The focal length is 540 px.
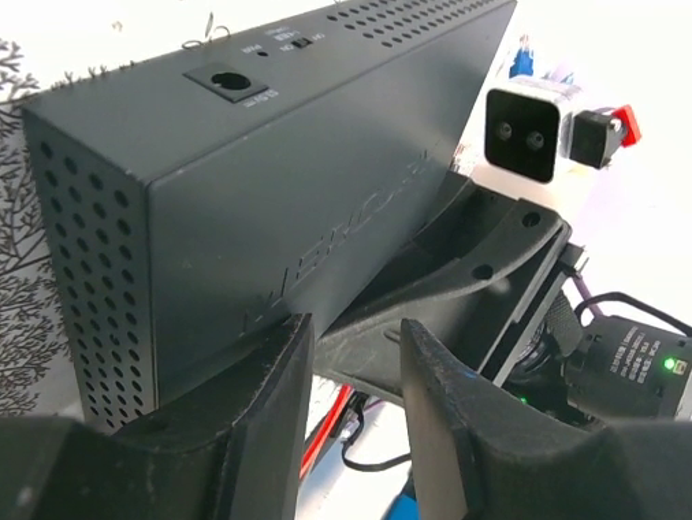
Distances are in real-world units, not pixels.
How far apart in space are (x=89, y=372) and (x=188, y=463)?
80 millimetres

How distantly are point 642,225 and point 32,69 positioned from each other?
2.331ft

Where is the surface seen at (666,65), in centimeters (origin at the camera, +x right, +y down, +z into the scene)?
(34.9, -21.2, 57.0)

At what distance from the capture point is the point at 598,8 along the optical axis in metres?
0.581

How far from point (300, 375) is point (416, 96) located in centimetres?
8.0

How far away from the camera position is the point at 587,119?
9.07 inches

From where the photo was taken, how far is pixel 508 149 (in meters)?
0.259

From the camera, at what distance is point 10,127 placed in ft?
0.246

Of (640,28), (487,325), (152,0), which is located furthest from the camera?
(640,28)

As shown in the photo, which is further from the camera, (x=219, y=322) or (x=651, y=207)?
(x=651, y=207)

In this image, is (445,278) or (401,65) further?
(445,278)

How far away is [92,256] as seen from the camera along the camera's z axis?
8.4 cm

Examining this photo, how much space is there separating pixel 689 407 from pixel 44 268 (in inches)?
10.64

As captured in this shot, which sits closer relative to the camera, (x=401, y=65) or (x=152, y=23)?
(x=152, y=23)

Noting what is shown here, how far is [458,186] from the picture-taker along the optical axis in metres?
0.247

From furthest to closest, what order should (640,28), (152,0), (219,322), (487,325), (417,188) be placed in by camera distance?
(640,28) > (487,325) > (417,188) > (219,322) > (152,0)

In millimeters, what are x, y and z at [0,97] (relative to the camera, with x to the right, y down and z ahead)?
(-46, -21, 72)

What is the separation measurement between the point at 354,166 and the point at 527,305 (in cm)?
12.9

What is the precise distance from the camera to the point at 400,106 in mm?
137

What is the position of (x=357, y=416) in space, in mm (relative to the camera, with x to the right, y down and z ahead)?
(12, 160, 546)

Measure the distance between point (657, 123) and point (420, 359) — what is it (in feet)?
2.045

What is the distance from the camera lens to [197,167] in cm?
7.6

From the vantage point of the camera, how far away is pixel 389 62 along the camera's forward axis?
0.382 feet
